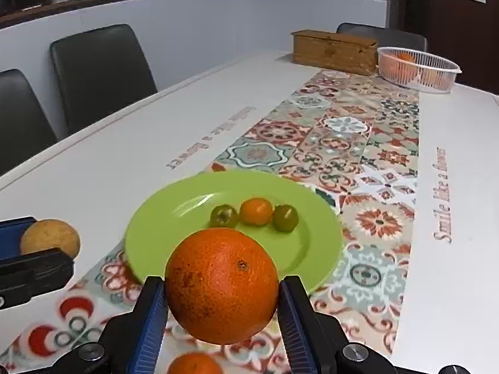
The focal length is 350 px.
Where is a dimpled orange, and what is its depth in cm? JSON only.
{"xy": [222, 292], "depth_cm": 10.2}
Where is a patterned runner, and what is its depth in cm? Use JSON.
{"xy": [338, 138], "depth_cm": 57.2}
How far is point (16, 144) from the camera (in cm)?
81.9
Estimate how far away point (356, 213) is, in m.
0.400
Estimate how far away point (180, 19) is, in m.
1.524
